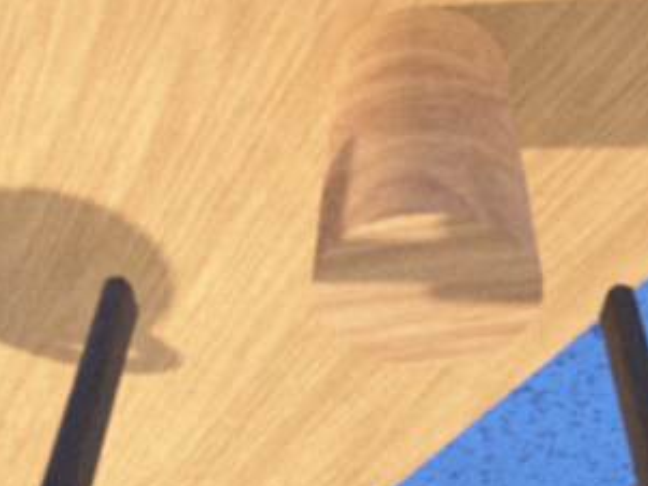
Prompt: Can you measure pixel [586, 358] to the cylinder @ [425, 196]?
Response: about 162 millimetres

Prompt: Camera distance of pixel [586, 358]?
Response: about 274 millimetres

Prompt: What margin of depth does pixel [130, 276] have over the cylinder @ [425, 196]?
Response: about 120 millimetres

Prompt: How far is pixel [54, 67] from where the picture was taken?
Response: about 202 millimetres

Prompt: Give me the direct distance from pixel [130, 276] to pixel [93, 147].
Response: about 52 millimetres

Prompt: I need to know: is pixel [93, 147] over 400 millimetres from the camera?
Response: no

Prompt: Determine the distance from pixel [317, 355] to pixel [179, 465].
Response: about 97 millimetres

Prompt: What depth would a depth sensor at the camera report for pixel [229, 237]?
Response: about 242 millimetres

